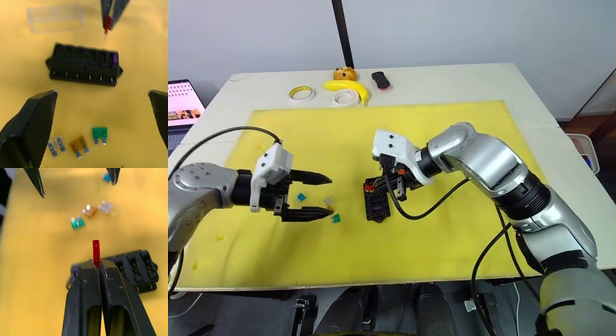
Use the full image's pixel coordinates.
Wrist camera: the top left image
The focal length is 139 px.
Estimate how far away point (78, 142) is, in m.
0.151
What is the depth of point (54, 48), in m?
0.180
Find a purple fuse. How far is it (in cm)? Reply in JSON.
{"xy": [115, 58], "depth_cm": 18.1}
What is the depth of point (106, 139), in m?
0.155
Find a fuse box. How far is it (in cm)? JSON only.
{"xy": [84, 64], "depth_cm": 17.2}
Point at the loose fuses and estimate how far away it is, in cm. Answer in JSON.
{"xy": [80, 144], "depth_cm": 15.1}
